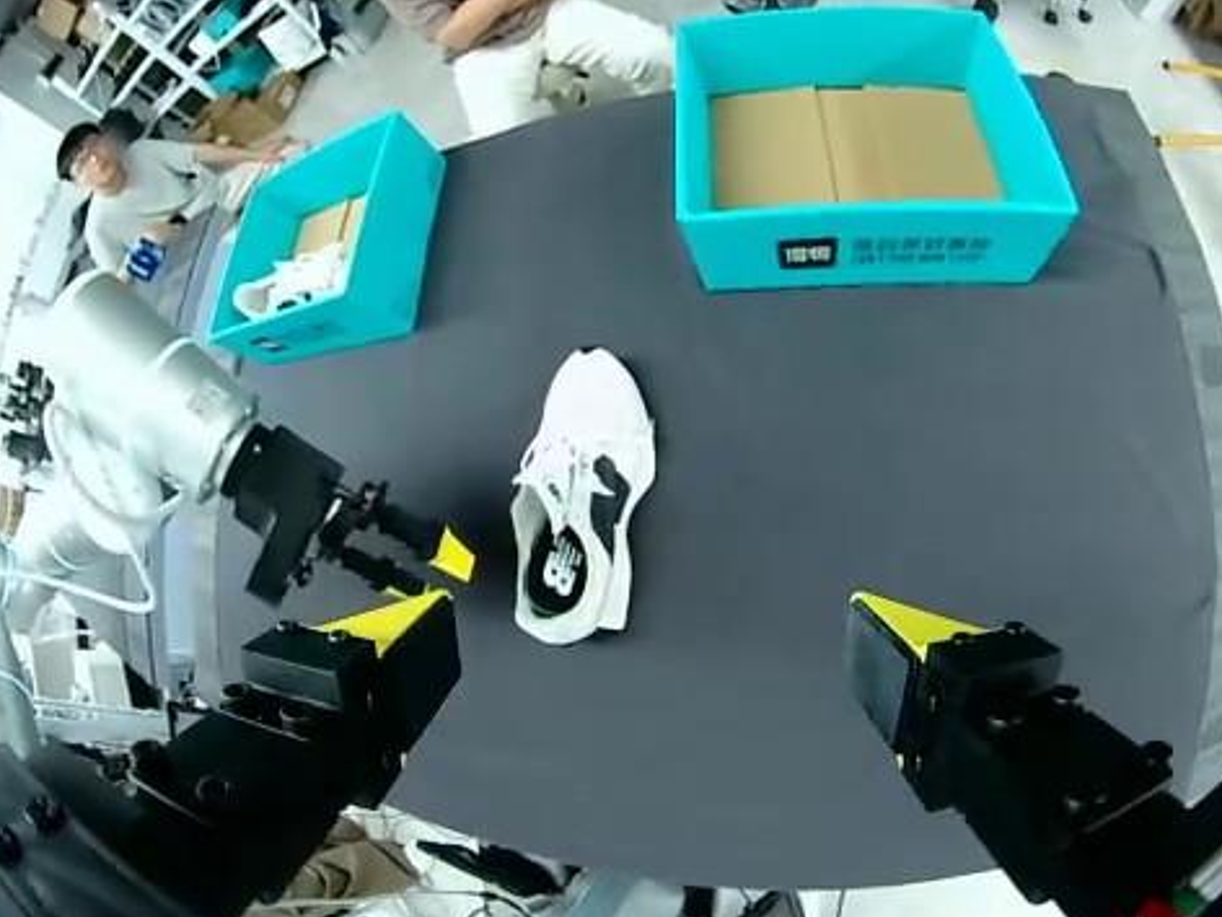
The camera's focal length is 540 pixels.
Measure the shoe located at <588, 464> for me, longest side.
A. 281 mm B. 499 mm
A. 281 mm

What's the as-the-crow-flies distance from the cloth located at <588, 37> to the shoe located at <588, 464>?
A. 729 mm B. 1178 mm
B. 1178 mm

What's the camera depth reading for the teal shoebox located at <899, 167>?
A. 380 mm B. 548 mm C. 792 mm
B. 548 mm

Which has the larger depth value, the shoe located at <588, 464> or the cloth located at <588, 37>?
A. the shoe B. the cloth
B. the cloth

